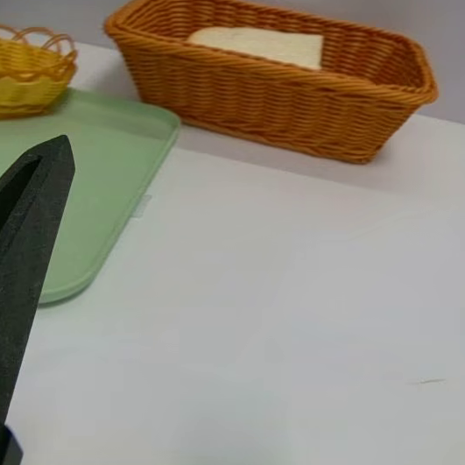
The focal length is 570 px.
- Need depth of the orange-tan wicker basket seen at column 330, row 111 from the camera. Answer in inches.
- The camera is 18.9 in from the orange-tan wicker basket seen at column 330, row 111.
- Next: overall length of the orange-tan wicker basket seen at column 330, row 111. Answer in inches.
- My estimate is 10.0 in.
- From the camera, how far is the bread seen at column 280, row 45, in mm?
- It's 567 mm away.
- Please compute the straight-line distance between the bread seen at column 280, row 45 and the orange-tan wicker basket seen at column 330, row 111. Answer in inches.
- ~4.8 in
